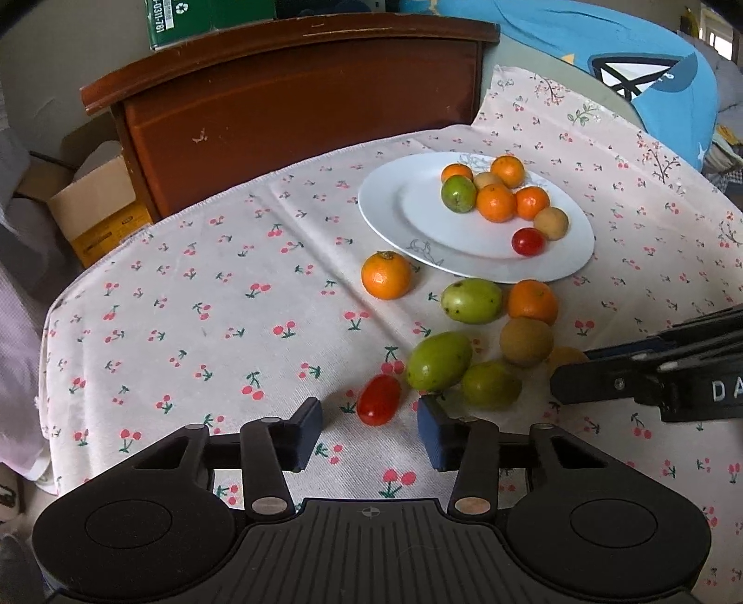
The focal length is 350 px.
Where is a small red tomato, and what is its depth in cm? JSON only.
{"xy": [379, 400], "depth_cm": 15.8}
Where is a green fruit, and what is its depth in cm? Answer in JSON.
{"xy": [439, 360], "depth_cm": 16.3}
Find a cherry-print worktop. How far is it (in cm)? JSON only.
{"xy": [186, 288], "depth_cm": 23.2}
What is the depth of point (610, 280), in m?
0.226
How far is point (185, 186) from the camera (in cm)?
29.0
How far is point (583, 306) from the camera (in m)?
0.207
